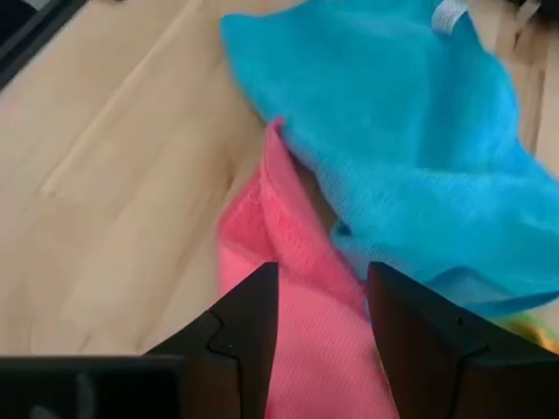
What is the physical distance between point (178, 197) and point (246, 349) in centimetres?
16.9

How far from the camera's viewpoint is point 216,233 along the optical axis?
213mm

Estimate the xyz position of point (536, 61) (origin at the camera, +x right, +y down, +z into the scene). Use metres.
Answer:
(0.213, -0.123, 0.303)

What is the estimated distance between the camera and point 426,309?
0.074 meters

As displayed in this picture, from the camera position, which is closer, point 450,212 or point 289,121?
point 450,212

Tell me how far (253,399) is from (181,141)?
0.189 meters

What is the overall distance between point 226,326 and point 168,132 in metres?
0.190

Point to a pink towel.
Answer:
(302, 314)

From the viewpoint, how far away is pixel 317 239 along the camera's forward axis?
0.656ft

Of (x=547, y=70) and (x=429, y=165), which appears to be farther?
(x=547, y=70)

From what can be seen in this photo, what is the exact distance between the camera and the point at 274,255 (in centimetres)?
20.2

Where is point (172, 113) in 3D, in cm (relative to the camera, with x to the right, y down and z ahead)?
(-6.7, -6.1, 24.0)

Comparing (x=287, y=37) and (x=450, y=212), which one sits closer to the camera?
(x=450, y=212)

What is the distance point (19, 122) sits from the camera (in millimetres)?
226

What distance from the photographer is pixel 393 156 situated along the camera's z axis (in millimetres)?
227

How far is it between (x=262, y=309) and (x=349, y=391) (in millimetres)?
118

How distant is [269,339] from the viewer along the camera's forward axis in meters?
0.085

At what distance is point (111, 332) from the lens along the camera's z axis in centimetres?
18.7
